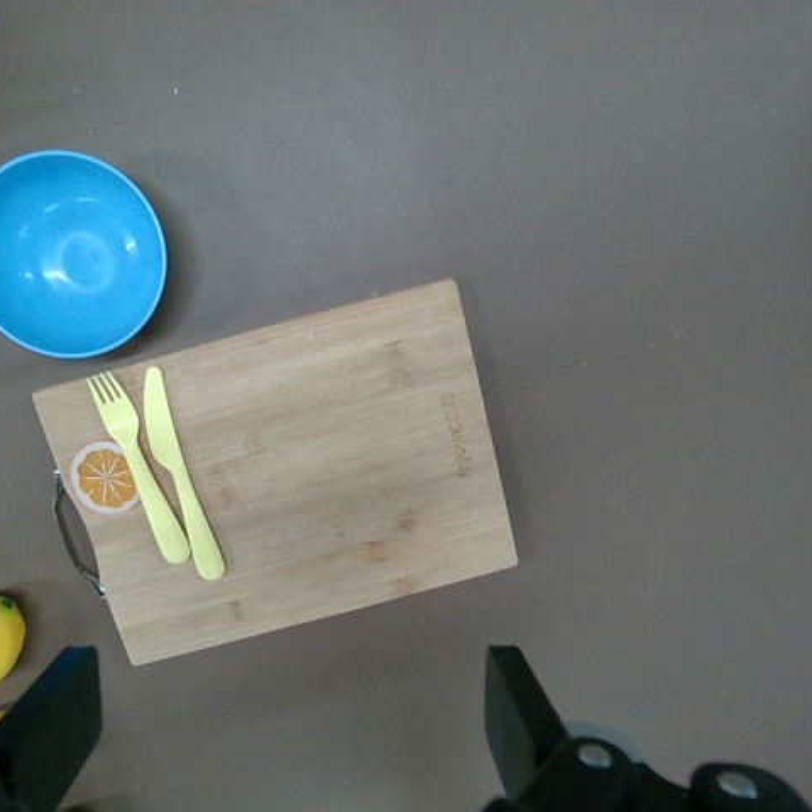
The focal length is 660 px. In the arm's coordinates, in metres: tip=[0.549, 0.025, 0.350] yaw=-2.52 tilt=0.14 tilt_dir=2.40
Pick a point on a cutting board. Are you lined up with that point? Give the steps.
Cutting board: at (335, 438)
Spot straight below the gripper: (308, 395)
Offset right in the image ≈ 0.020 m
Offset up in the image ≈ -0.034 m
Image right, in the arm's axes = (cos(yaw), sin(yaw)) = (cos(-2.52), sin(-2.52)) = (-0.813, -0.582)
Image up, in the arm's axes = (-sin(yaw), cos(yaw)) = (0.582, -0.813)
Move = offset right · image right + offset up · image up = 0.020 · (-0.813, -0.582) + (-0.034) · (0.582, -0.813) = (-0.036, 0.016) m
Goal = tip + move = (0.549, 0.025) + (-0.036, 0.016) = (0.513, 0.041) m
Length of the move = √((-0.036)² + 0.016²) = 0.039 m
Lined up (within 0.02 m)? 0.039 ≥ 0.02, so no
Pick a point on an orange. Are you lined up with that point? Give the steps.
Orange: at (102, 481)
Spot straight below the gripper: (308, 395)
Offset right in the image ≈ -0.159 m
Offset up in the image ≈ -0.062 m
Image right, in the arm's axes = (cos(yaw), sin(yaw)) = (cos(-2.52), sin(-2.52)) = (-0.813, -0.582)
Image up, in the arm's axes = (-sin(yaw), cos(yaw)) = (0.582, -0.813)
Move = offset right · image right + offset up · image up = -0.159 · (-0.813, -0.582) + (-0.062) · (0.582, -0.813) = (0.093, 0.143) m
Goal = tip + move = (0.549, 0.025) + (0.093, 0.143) = (0.642, 0.168) m
Length of the move = √(0.093² + 0.143²) = 0.171 m
Lined up (within 0.02 m)? 0.171 ≥ 0.02, so no
